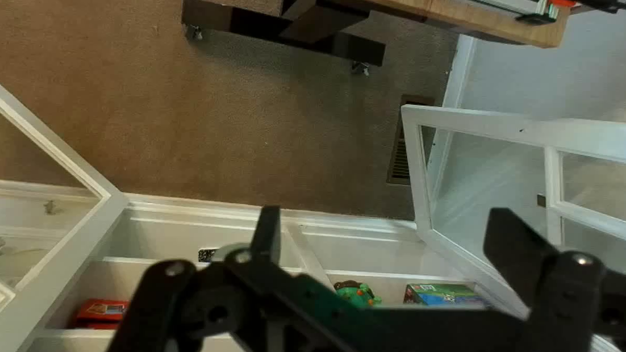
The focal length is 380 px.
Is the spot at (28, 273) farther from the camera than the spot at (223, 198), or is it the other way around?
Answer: spot at (223, 198)
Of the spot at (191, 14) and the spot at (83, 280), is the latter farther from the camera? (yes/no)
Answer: no
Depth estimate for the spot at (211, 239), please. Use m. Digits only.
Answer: 1.217
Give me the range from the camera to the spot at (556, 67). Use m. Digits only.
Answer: 0.994
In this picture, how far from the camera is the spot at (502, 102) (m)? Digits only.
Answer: 1.184
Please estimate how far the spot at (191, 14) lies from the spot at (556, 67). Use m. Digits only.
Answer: 1.007
